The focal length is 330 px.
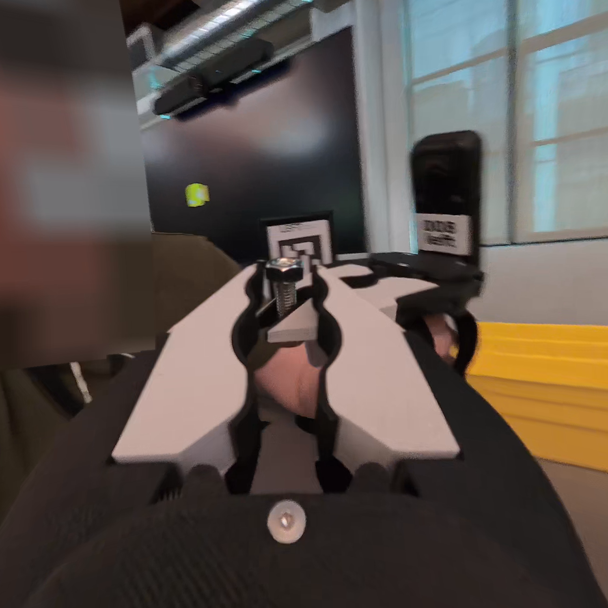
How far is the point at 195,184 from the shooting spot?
78.29 inches

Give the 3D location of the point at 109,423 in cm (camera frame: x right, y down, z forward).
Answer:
(-4.1, 2.5, 6.8)

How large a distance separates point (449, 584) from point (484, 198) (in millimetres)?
3008

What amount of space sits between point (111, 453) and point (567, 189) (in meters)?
3.052

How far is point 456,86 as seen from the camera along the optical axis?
251.0cm

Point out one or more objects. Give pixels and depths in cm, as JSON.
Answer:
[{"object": "bolt", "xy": [284, 300], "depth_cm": 15.2}, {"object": "nut", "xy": [283, 270], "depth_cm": 14.3}]

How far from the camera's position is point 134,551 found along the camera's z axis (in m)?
0.047

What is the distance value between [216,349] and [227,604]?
0.054 metres

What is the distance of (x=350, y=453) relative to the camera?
7.3cm

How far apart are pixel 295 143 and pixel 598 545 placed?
1.668 m

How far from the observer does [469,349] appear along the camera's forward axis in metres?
0.227

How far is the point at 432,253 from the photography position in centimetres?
25.0

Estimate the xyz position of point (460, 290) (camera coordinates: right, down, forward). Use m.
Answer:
(0.085, -0.008, 0.182)

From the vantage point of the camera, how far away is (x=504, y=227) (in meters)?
2.556

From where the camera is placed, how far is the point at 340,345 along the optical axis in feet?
0.298
